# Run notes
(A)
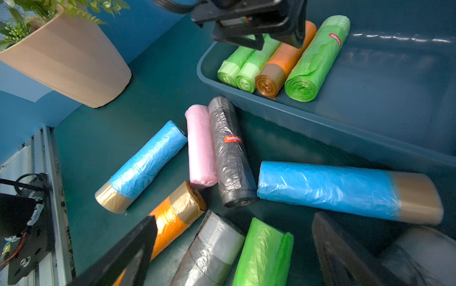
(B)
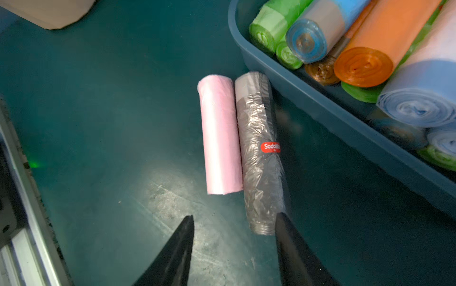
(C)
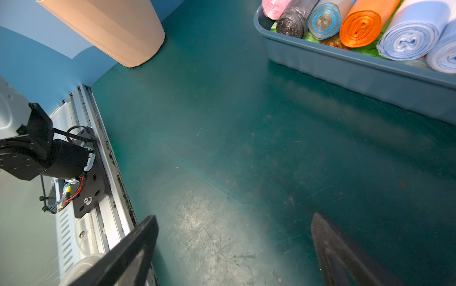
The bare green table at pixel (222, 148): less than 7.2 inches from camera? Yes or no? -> No.
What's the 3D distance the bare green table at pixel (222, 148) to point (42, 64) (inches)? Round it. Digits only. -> 22
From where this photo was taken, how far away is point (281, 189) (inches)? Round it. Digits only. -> 8
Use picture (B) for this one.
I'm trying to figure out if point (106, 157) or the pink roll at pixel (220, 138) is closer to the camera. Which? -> pink roll at pixel (220, 138)
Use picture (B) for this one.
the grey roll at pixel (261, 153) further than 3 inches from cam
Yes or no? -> Yes.
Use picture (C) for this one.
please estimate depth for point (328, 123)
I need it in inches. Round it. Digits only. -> 9
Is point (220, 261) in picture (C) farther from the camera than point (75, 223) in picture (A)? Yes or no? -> No.
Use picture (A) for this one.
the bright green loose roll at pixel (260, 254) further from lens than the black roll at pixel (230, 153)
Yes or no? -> No.
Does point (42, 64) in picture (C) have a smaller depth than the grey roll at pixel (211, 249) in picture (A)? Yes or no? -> No.
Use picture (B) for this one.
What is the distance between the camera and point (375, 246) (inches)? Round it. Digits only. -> 7
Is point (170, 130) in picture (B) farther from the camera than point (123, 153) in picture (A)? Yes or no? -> No.
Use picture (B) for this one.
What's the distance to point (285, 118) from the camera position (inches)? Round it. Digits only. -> 8
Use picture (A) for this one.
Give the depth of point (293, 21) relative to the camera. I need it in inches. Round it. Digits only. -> 5
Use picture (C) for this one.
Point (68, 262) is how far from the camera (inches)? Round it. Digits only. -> 10
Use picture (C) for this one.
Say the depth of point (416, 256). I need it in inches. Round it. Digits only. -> 6
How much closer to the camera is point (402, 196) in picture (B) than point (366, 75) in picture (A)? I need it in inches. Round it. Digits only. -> 3
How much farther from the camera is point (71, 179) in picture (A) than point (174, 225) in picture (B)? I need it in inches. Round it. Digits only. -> 6
